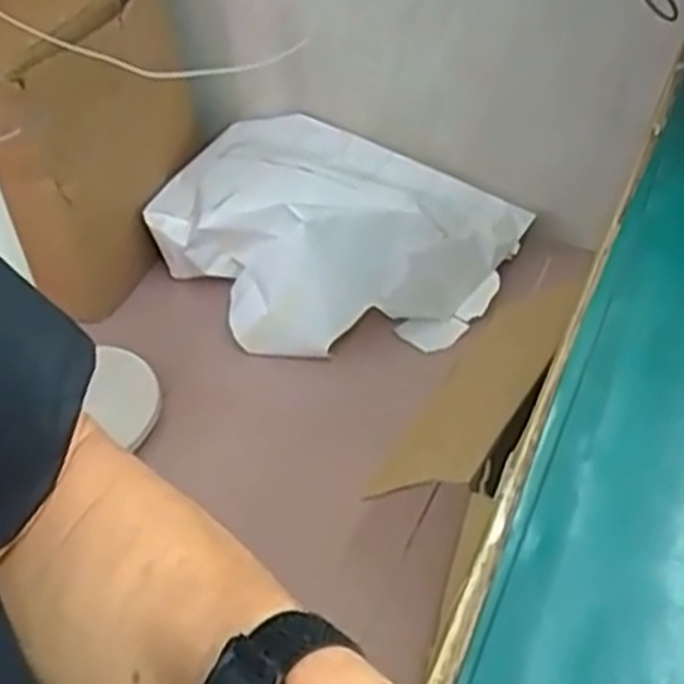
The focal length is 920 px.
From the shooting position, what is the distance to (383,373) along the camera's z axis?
1617mm

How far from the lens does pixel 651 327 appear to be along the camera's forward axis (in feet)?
1.638

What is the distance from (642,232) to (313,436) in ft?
3.653

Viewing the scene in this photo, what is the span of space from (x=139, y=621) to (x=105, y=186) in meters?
1.338

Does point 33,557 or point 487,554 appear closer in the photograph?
point 33,557

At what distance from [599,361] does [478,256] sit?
112.7 cm

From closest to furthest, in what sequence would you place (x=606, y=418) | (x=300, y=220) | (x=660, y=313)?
(x=606, y=418), (x=660, y=313), (x=300, y=220)

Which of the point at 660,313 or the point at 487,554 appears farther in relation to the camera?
the point at 660,313

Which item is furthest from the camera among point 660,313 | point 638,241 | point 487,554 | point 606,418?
point 638,241

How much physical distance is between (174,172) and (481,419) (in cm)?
74.0

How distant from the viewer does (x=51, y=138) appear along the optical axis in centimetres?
145.6

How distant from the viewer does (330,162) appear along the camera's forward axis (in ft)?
5.566

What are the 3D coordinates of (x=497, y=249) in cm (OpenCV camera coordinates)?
(28.5, -17.1, 167.2)

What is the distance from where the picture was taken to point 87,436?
38.9 cm

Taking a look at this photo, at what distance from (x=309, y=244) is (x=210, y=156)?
294 mm

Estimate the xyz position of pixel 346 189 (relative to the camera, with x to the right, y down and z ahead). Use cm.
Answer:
(0.8, -27.2, 161.6)

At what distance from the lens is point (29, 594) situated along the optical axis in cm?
34.7

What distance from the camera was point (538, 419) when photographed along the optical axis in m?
0.461

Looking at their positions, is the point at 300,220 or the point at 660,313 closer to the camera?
the point at 660,313

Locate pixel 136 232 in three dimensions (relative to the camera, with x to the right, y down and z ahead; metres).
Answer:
(-0.388, -0.208, 1.724)

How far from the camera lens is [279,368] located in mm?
1634

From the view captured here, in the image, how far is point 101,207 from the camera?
1.602 metres

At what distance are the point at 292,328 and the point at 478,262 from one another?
34.5 centimetres
